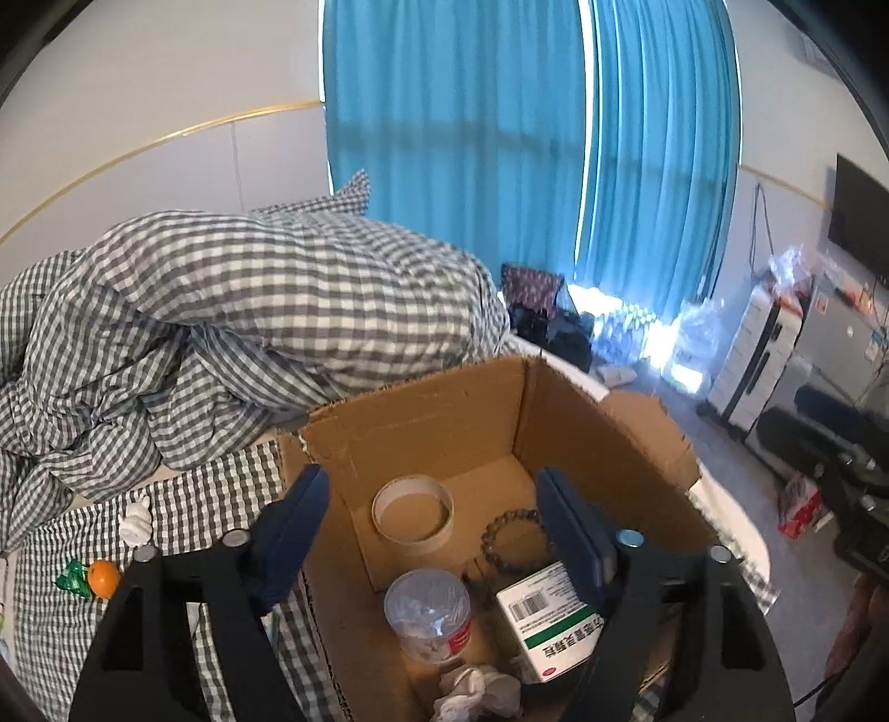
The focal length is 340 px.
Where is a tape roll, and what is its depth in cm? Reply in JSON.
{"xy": [403, 487], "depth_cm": 36.0}
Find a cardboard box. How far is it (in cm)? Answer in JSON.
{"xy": [479, 427], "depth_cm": 36.1}
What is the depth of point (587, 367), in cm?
152.1
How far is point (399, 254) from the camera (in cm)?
35.4
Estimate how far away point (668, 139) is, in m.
1.17
